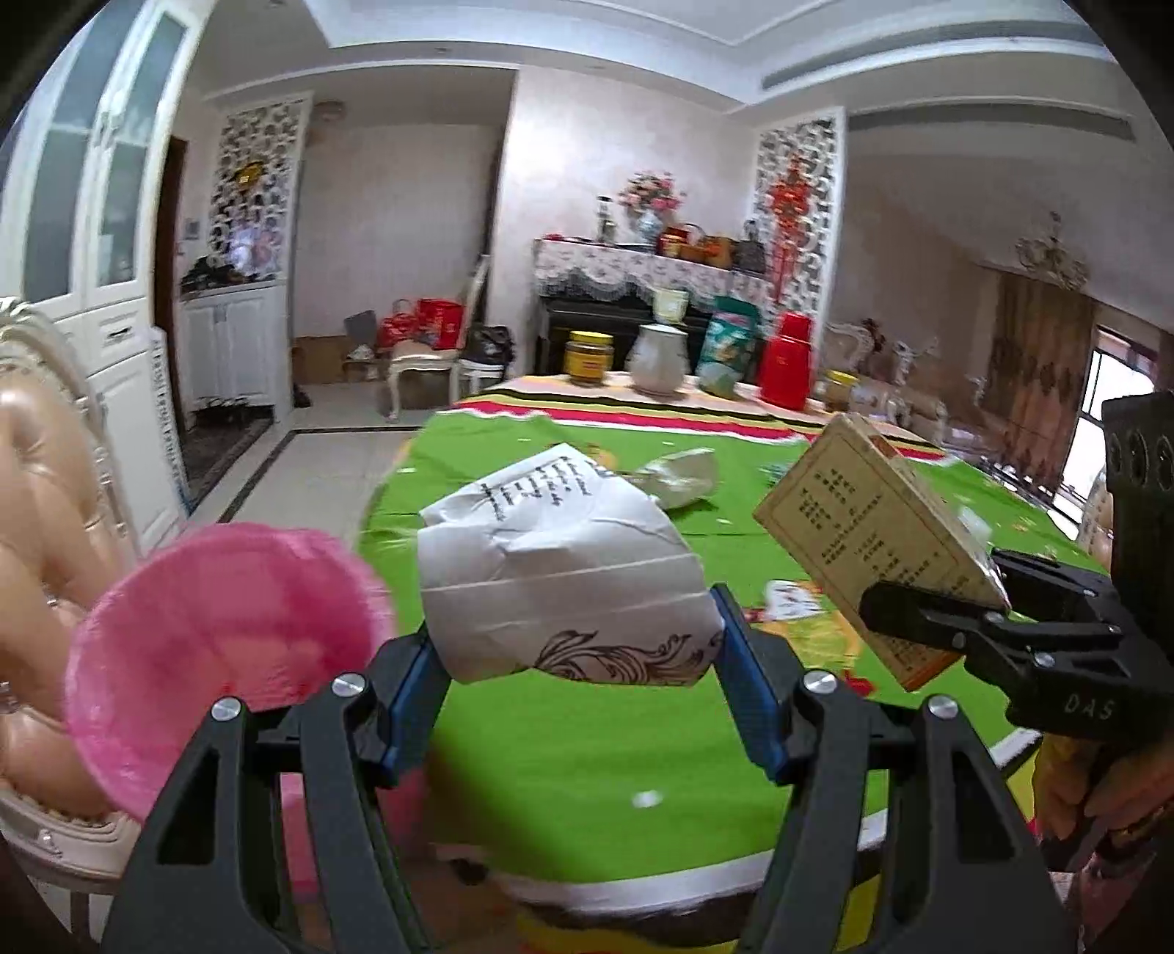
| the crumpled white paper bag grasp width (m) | 0.07 |
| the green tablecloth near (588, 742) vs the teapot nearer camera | green tablecloth |
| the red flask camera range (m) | 1.00 |
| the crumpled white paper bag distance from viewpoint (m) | 0.10 |
